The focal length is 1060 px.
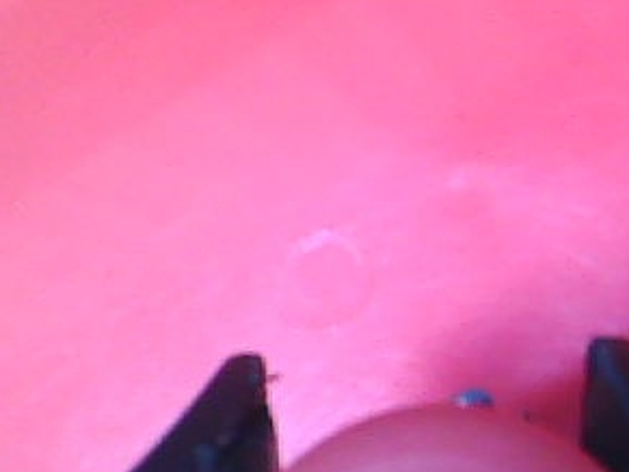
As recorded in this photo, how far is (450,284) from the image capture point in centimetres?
16.3

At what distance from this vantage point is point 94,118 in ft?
0.633

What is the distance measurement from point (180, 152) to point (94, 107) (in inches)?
0.81

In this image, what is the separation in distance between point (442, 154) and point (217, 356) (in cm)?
4.8

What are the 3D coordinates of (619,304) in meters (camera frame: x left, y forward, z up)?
(-0.045, 0.154, -0.010)

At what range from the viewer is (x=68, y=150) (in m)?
0.193

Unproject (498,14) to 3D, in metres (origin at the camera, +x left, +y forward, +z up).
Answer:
(-0.030, 0.169, 0.036)

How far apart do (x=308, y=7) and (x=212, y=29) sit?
0.71 inches

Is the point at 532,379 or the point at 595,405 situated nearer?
the point at 595,405

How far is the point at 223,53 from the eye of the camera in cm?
18.6

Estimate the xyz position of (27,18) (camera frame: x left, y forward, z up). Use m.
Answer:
(0.053, 0.203, 0.041)

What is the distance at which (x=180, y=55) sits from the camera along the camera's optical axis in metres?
0.189

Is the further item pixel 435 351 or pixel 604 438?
pixel 435 351

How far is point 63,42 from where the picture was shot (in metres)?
0.199

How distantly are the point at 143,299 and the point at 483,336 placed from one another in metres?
0.058

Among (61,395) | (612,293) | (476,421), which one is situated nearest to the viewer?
(476,421)

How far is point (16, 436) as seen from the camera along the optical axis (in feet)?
0.610

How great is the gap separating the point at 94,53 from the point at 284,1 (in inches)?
1.47

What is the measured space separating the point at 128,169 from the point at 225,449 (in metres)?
0.100

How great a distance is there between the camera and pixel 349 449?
0.090 m

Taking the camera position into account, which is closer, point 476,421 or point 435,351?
point 476,421

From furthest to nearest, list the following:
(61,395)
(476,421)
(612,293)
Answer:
(61,395)
(612,293)
(476,421)

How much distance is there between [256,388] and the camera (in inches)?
4.28
